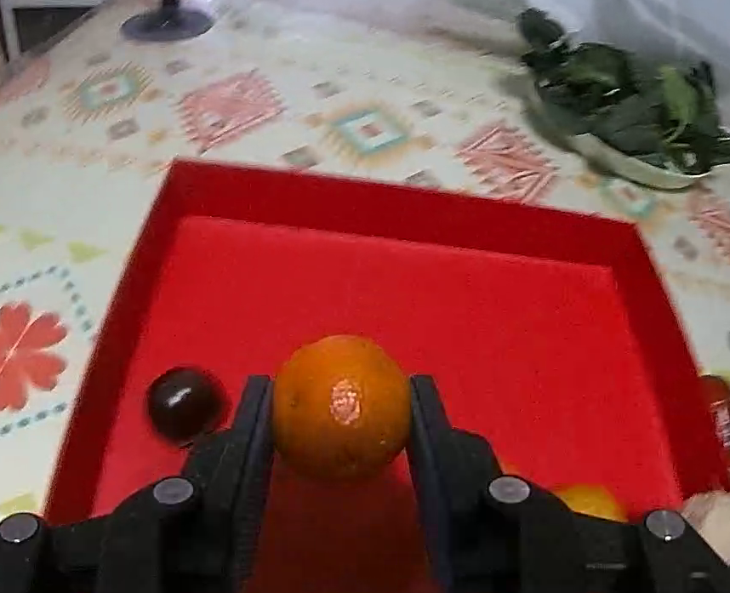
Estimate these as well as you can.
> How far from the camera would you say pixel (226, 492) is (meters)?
0.076 meters, roughly.
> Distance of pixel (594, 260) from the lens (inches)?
That's 10.2 inches.
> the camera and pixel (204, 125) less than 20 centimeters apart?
no
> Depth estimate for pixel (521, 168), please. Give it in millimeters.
The depth is 317 millimeters.
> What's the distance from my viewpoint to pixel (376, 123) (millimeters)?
Roughly 321 millimeters from the viewpoint.
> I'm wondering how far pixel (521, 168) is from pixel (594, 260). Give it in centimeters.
Roughly 8.8 centimeters.
